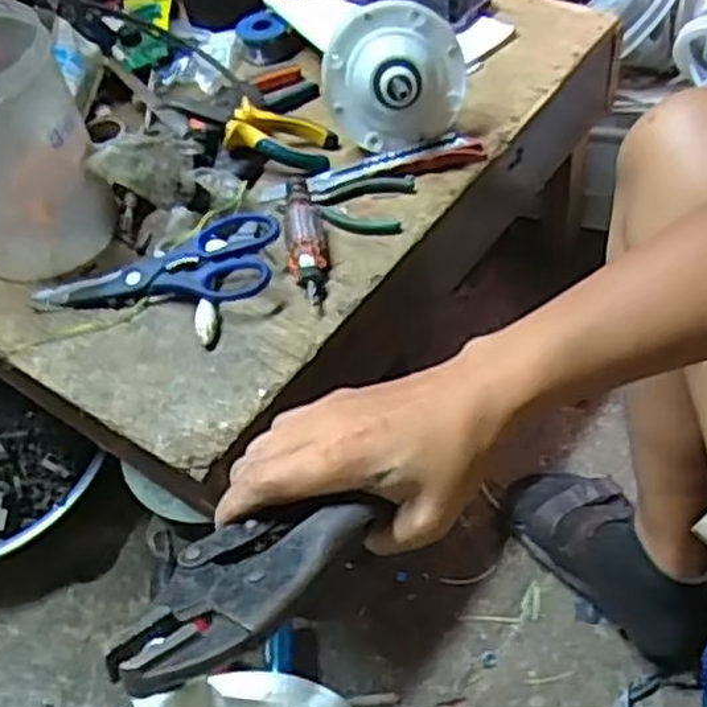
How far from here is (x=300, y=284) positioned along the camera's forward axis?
0.67 m

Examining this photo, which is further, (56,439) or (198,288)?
(56,439)

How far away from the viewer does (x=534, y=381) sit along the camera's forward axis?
1.310 ft

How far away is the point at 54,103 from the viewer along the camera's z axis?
66.1cm

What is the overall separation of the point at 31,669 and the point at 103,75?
597 mm

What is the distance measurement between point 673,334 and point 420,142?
0.41 m

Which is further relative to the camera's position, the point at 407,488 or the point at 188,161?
the point at 188,161

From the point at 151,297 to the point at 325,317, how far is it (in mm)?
144

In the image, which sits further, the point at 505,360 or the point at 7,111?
the point at 7,111

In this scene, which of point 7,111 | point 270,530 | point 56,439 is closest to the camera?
point 270,530

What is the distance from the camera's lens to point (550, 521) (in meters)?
0.82

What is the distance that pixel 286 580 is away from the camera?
33.8 cm

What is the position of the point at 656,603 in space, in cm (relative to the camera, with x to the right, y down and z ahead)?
(25.8, 21.3, 70.2)

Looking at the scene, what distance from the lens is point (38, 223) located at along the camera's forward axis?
705mm

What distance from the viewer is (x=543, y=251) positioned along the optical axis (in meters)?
1.10

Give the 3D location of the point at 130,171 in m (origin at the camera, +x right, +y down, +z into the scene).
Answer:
(-0.172, -0.141, 0.671)

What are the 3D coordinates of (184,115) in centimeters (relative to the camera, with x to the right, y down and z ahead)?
(-15.1, -21.3, 77.6)

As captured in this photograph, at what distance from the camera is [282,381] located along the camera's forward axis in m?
0.63

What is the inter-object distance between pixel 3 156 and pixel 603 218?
0.71 meters

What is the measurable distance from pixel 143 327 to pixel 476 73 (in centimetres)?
41.2

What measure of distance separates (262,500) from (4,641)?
2.090ft

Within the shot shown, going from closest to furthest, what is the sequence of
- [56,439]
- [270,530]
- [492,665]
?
[270,530] → [492,665] → [56,439]

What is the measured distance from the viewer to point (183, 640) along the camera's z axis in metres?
0.31
